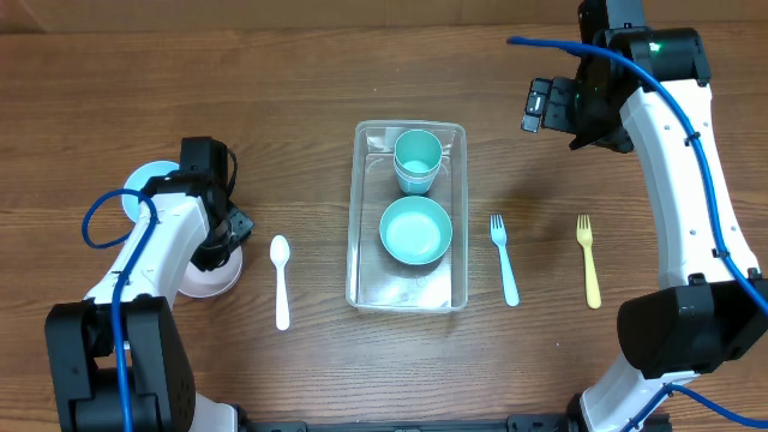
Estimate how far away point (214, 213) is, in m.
0.648
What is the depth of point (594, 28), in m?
0.581
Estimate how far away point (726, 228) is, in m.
0.446
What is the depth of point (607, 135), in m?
0.670
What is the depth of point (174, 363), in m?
0.456
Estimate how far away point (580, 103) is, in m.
0.628
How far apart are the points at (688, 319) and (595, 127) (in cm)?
28.6
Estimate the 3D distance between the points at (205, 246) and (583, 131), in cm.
51.7
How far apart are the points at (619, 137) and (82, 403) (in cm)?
63.0
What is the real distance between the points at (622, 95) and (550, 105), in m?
0.165
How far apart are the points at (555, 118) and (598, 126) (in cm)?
5.4
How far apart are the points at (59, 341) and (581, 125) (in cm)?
57.8
